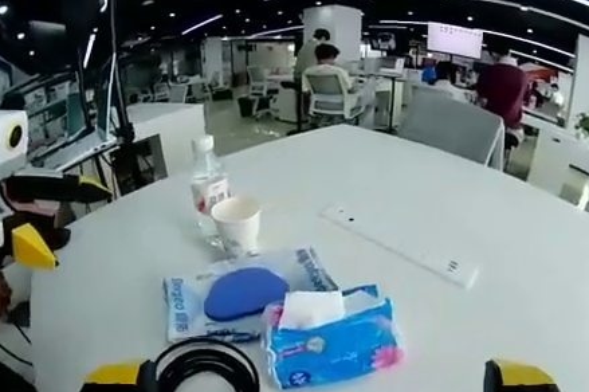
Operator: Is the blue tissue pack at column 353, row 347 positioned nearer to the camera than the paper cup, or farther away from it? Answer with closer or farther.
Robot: Closer
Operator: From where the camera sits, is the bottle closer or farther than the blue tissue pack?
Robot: Farther
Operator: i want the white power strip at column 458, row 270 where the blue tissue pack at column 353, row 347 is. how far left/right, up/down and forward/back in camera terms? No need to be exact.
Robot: Left by 19 cm; down by 6 cm; back by 13 cm
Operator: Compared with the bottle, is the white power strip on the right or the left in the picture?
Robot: Right
